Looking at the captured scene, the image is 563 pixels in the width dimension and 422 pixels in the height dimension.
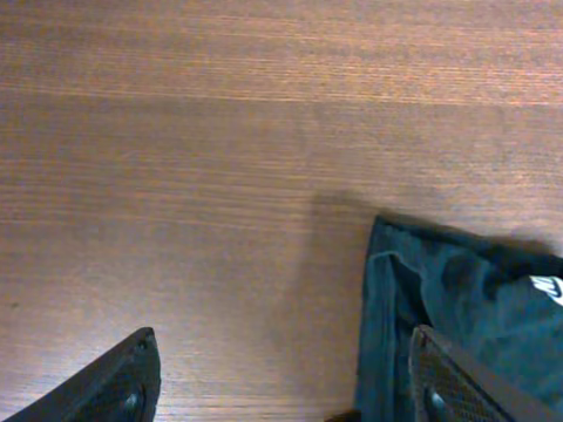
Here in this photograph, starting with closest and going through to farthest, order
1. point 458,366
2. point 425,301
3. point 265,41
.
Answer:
point 458,366, point 425,301, point 265,41

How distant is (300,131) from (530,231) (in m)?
0.199

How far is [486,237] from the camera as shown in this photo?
29.9cm

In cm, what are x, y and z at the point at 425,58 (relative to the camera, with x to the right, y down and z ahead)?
(11.3, -12.1, 29.7)

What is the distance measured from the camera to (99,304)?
1.034 ft

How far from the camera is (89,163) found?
312mm

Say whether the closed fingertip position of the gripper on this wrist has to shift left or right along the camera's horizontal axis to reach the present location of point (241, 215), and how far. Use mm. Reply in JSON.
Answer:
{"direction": "left", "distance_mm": 33}

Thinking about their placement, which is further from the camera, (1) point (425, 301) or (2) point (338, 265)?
(2) point (338, 265)

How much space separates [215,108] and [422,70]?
16.7 cm

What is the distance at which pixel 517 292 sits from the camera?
0.868 ft

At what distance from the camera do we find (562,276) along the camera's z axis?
10.86 inches

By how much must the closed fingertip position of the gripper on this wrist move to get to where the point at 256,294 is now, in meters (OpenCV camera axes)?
(-0.021, 0.034, 0.214)

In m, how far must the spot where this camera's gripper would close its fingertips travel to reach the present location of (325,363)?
0.234

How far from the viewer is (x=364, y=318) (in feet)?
0.983

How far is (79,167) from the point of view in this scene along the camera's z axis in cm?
31.3

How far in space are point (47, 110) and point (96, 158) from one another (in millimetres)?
57

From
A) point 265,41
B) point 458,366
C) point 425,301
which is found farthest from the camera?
point 265,41

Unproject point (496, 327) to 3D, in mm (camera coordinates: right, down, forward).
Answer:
(153, 83, 266)

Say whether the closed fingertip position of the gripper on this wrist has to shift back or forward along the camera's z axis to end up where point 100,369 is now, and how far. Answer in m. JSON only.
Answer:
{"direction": "back", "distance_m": 0.024}

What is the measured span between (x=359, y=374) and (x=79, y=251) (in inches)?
9.80

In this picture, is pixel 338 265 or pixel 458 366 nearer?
pixel 458 366

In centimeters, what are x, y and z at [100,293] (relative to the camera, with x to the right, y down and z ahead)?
(-14.9, 6.8, 31.5)

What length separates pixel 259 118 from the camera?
1.000ft

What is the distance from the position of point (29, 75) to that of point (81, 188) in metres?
0.102

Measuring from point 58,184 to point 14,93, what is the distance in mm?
83

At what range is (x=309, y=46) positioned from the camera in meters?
0.301

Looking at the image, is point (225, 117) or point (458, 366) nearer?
point (458, 366)
